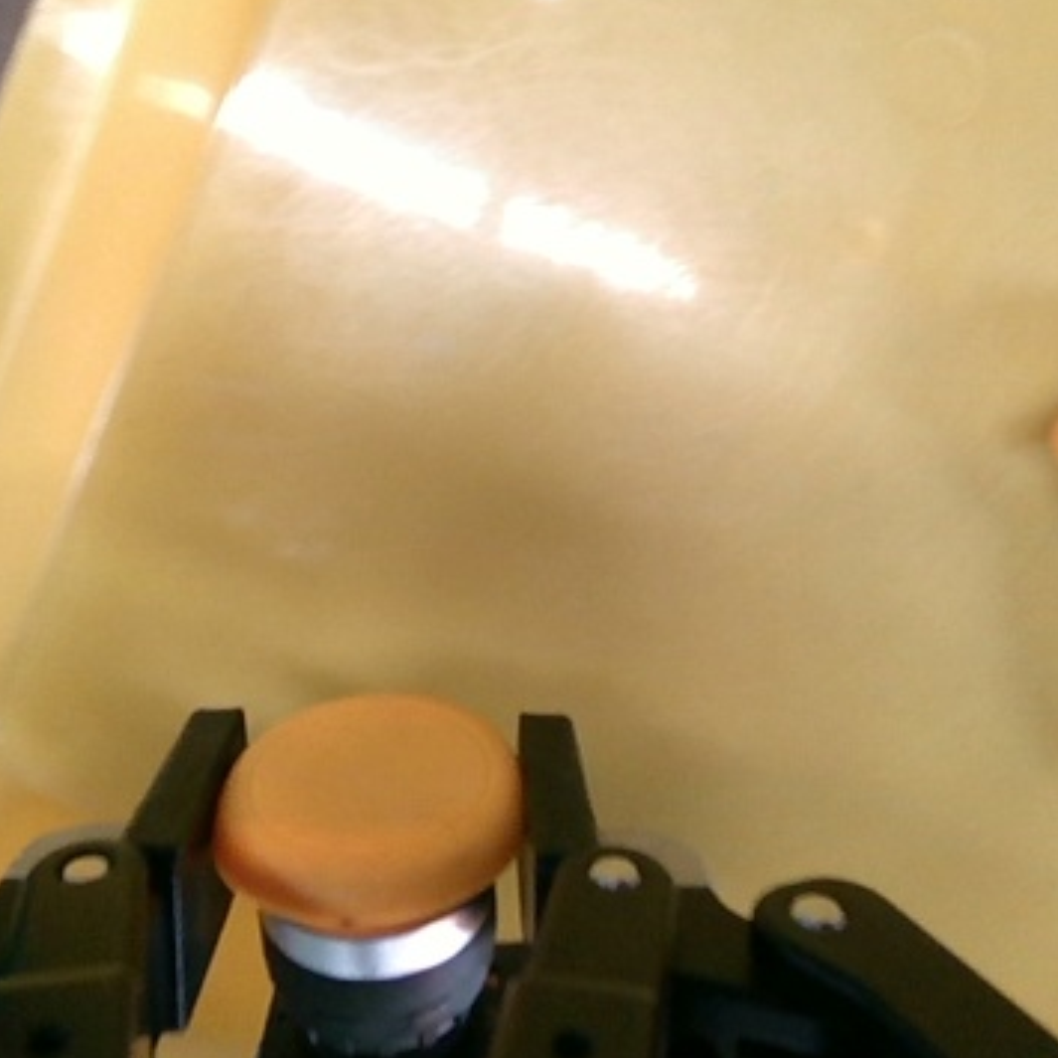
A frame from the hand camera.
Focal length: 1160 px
Q: How much jaw opening does the yellow-orange cap near (x=374, y=809) require?
A. 17 millimeters
B. 34 millimeters
A: B
Q: How far into the scene is the yellow-orange cap near (x=374, y=809), counting from the camera?
A. 130 millimeters
B. 89 millimeters
A: A
